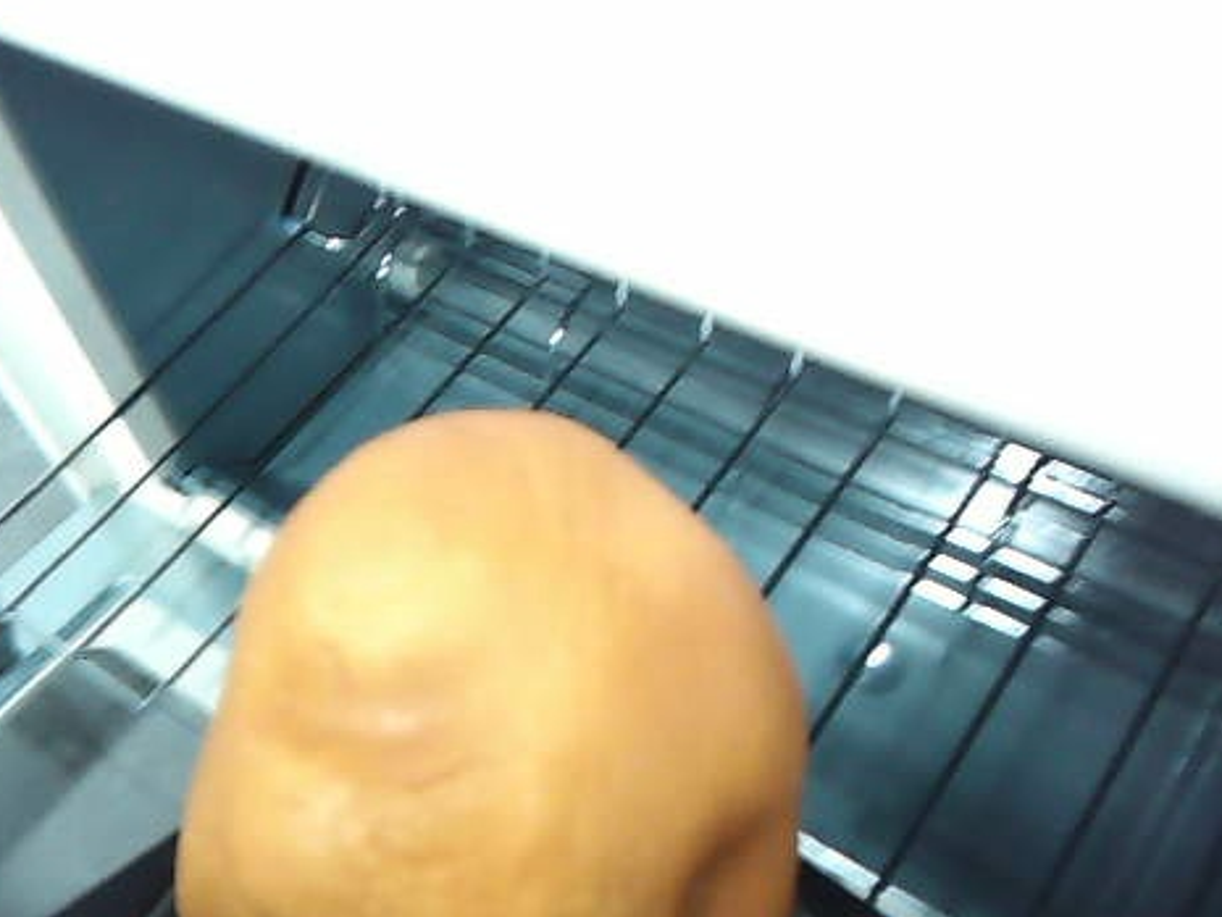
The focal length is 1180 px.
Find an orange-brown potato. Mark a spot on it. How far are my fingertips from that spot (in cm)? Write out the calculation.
Where the fingertips would meet: pixel (485, 849), depth ~ 13.4 cm
Orange-brown potato: pixel (484, 849), depth ~ 8.1 cm
Forward = object depth - fingertip depth = 8.1 - 13.4 = -5.3 cm
Right of the fingertips ~ 0.0 cm
Down from the fingertips ~ -1.0 cm
Total distance = sqrt(forward**2 + right**2 + down**2) = sqrt((-5.3)**2 + 0.0**2 + (-1.0)**2) = 5.4 cm
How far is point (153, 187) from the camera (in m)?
0.263
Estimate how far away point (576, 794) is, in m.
0.081
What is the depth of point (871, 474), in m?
0.308
